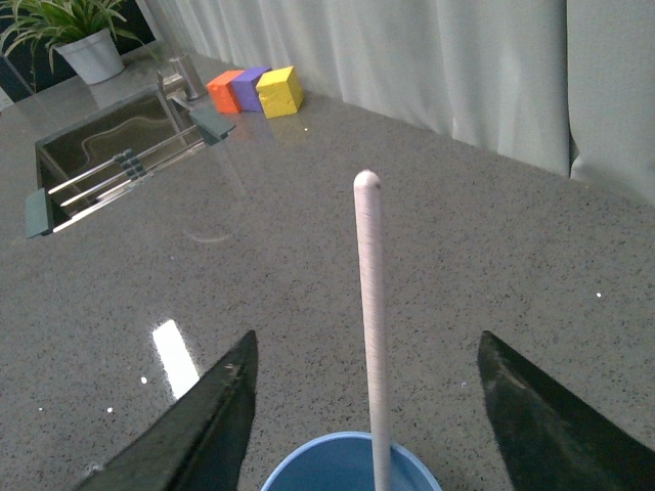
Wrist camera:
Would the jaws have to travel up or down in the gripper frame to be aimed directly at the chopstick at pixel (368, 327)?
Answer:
down
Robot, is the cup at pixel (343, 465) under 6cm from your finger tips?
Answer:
no
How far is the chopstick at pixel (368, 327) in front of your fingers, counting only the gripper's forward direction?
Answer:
3.0cm
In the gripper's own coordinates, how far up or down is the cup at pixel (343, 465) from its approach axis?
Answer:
down 13.3cm
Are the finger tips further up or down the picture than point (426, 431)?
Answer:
up
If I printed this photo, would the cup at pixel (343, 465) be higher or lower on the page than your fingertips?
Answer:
lower
